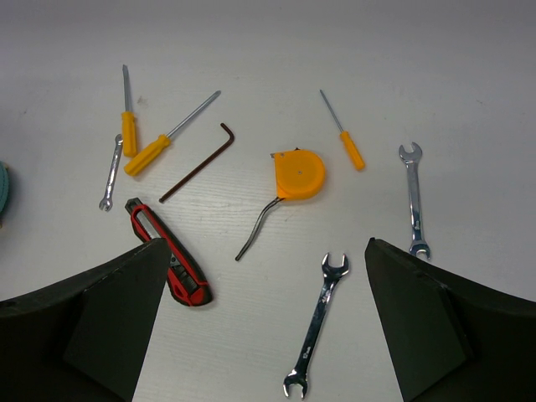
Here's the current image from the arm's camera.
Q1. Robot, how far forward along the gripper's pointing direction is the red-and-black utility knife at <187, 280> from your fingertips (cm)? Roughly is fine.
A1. 8 centimeters

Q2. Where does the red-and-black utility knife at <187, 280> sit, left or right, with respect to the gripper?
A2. Left

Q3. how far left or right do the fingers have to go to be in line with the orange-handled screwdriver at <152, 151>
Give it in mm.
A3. Left by 145 millimeters

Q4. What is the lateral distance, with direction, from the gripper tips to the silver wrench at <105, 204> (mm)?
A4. Left by 206 millimeters

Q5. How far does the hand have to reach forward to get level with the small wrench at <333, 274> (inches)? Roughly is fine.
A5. 3 inches

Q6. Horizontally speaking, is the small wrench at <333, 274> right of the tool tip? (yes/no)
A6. Yes

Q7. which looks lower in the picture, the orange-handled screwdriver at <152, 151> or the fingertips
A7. The fingertips

